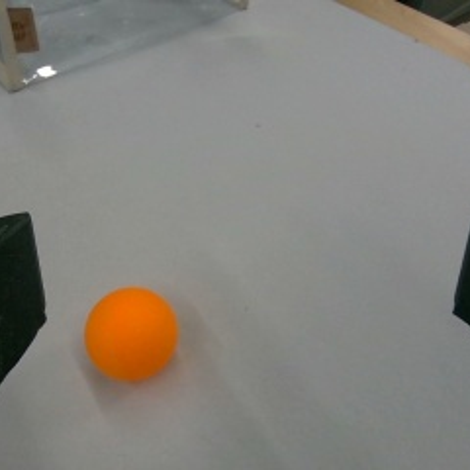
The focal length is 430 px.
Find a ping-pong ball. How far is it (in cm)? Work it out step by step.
Location: (132, 331)
Edge pixels: (85, 334), (177, 334)
Apparent size = 177 - 85 = 92 px
Physical size ≈ 3.8 cm
Depth = focal length · physical size / apparent size = 430 · 3.8 / 92 = 17.8 cm
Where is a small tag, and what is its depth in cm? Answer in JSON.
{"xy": [22, 34], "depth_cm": 31.2}
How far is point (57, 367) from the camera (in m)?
0.196
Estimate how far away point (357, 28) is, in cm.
40.5
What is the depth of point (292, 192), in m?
0.267
